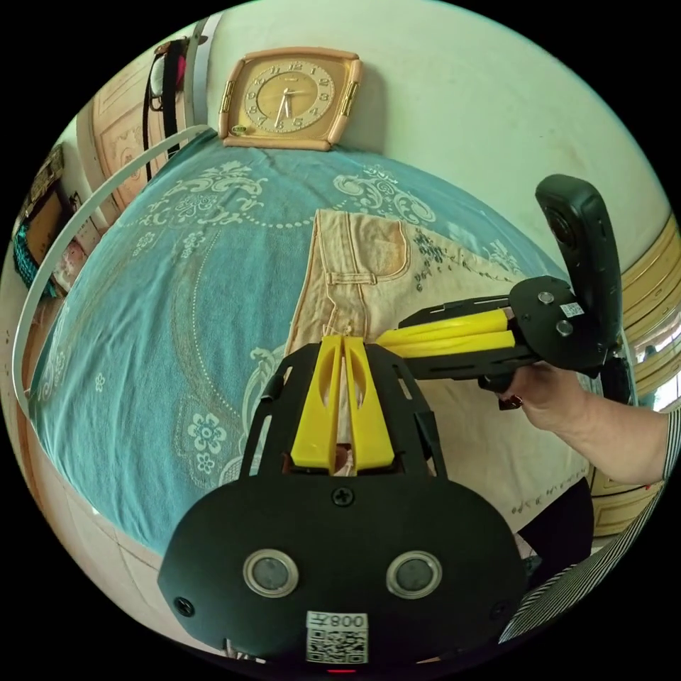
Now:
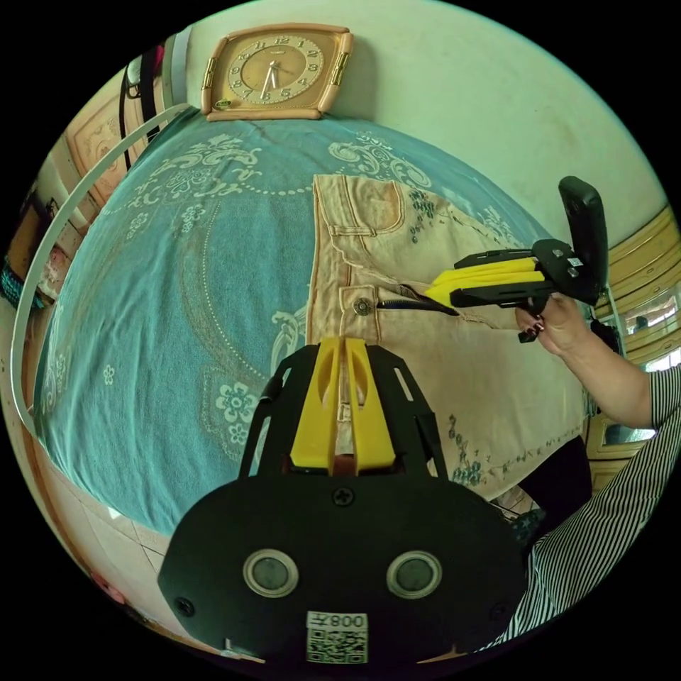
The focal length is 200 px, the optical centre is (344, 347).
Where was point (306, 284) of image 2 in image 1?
[289, 321]
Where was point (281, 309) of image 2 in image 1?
[261, 345]
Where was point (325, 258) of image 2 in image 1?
[312, 295]
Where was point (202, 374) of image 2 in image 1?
[179, 399]
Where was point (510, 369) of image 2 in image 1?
[510, 416]
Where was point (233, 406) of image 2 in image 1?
[203, 435]
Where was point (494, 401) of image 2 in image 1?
[489, 452]
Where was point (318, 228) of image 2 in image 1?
[311, 264]
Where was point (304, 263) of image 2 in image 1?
[290, 299]
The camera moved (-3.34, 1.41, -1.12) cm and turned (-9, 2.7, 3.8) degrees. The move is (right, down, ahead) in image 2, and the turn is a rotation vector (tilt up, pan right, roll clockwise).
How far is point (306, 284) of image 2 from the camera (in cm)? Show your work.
In image 1: (289, 321)
Lens distortion: small
Without the rotation = (289, 321) rotated by (9, -2.7, -3.8) degrees = (274, 292)
Parallax in x = 274 − 306 = -32 px
Pixels from centre = 274 − 344 = -70 px
Depth = (focal length × move right − pixels from centre × move ahead) ÷ parallax = (200 × (-3.34) − (-70) × (-1.12)) ÷ (-32) = (-668 − 78.4) ÷ (-32) = -746.4 ÷ (-32) = 23.3 cm
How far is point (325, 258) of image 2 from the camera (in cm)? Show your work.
In image 1: (312, 295)
Lens distortion: small
Without the rotation = (312, 295) rotated by (9, -2.7, -3.8) degrees = (295, 262)
Parallax in x = 295 − 325 = -30 px
Pixels from centre = 295 − 344 = -49 px
Depth = (focal length × move right − pixels from centre × move ahead) ÷ parallax = (200 × (-3.34) − (-49) × (-1.12)) ÷ (-30) = (-668 − 54.88) ÷ (-30) = -722.88 ÷ (-30) = 24.1 cm
